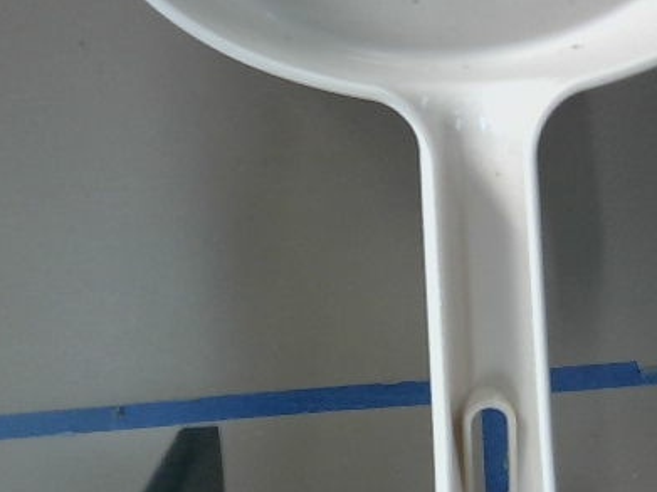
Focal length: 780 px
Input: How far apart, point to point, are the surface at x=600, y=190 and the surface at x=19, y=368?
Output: About 8.5 inches.
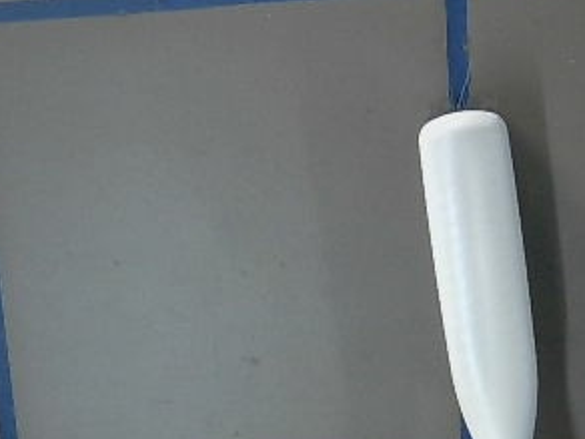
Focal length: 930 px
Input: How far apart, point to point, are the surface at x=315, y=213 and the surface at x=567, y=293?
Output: About 5.1 inches.
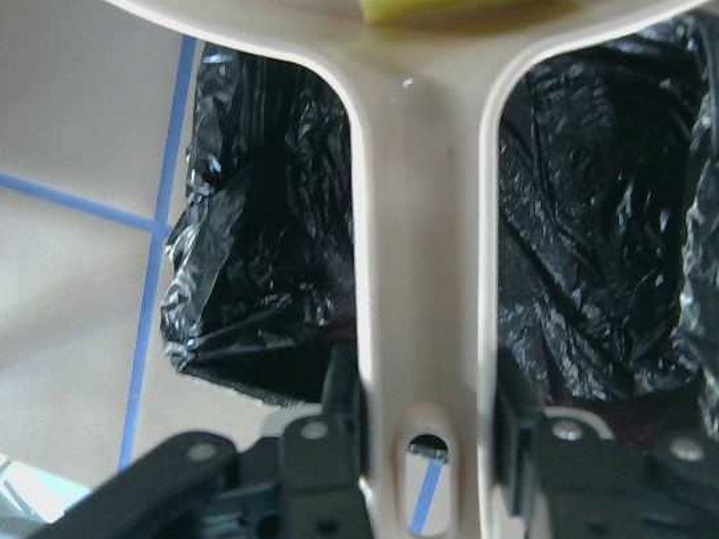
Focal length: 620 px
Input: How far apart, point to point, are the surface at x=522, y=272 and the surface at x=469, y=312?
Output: About 10.1 inches.
